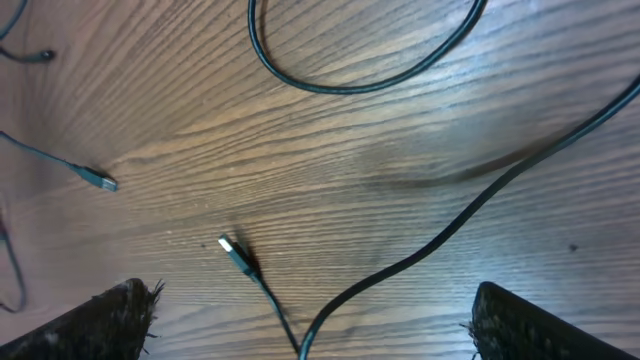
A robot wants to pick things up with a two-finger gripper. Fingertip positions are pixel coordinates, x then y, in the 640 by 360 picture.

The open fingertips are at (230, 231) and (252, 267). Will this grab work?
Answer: No

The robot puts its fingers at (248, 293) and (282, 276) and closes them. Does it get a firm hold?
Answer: No

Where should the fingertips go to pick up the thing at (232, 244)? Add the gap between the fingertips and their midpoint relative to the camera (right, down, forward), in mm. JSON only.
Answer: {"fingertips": [[225, 264], [259, 232]], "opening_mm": 55, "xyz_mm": [-62, 59, 269]}

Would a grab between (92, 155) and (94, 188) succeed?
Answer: Yes

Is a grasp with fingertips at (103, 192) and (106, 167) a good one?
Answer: Yes

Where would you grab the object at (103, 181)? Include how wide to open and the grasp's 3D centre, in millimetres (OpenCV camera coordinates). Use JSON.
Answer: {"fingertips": [[89, 149], [100, 197]], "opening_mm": 52, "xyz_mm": [-238, -5, 345]}

